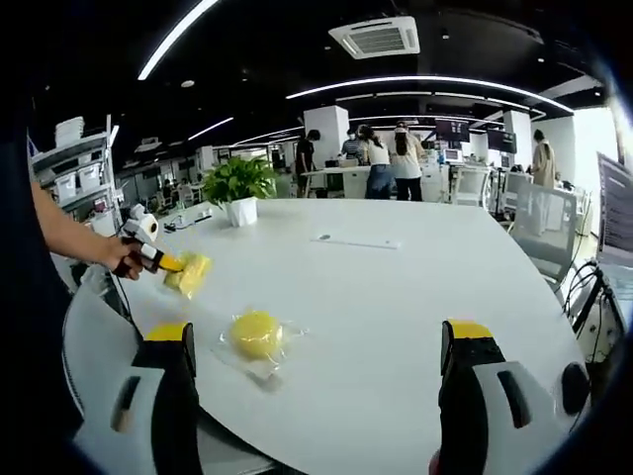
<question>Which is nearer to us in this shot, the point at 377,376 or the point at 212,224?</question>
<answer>the point at 377,376</answer>
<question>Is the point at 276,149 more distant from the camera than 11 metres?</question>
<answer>no</answer>
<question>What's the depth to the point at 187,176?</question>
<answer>roughly 5.46 metres</answer>
